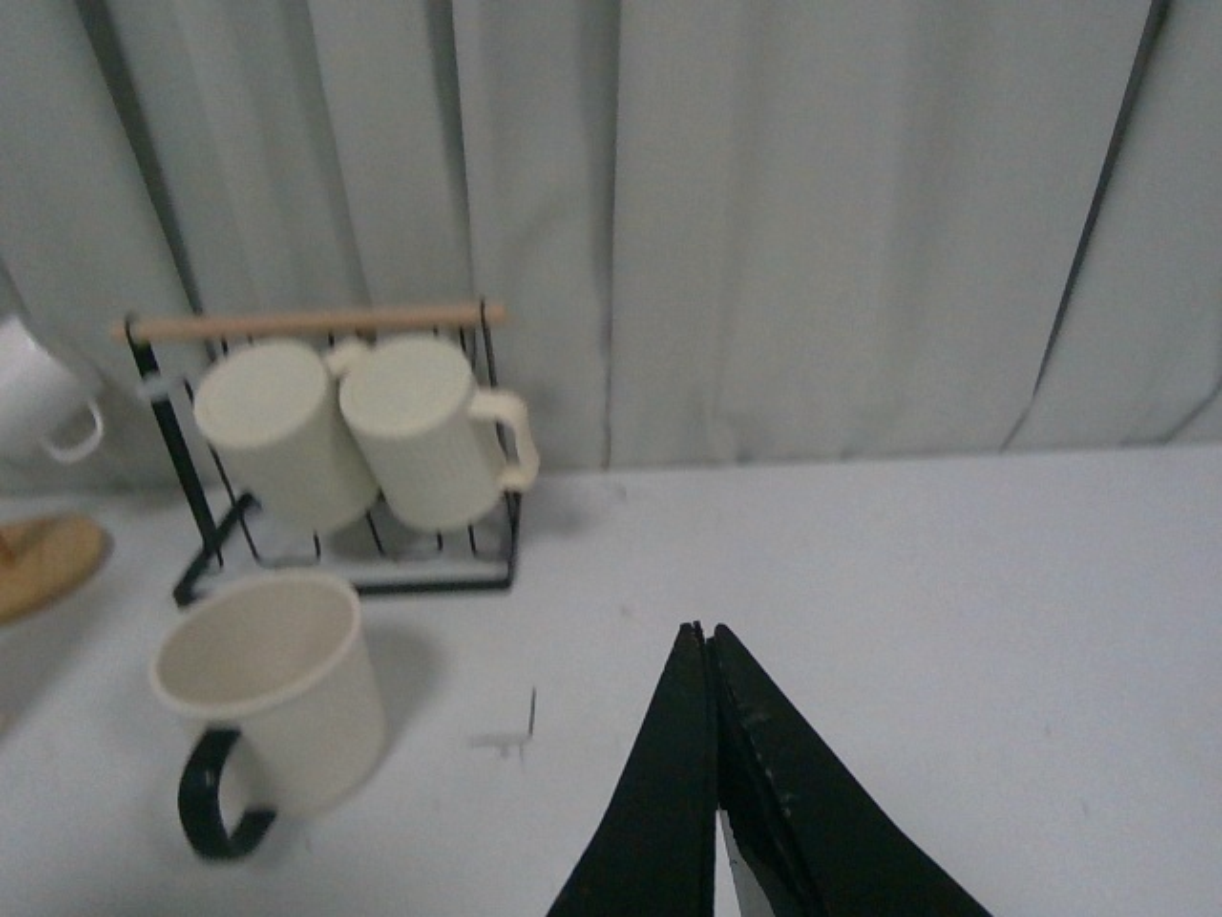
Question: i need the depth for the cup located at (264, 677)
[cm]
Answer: Approximately 40.7 centimeters

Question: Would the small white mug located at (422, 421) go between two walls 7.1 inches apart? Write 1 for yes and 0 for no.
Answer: 1

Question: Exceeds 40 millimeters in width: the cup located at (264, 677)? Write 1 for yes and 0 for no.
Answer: 1

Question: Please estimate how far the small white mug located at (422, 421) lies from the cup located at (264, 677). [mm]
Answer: Approximately 163 millimeters

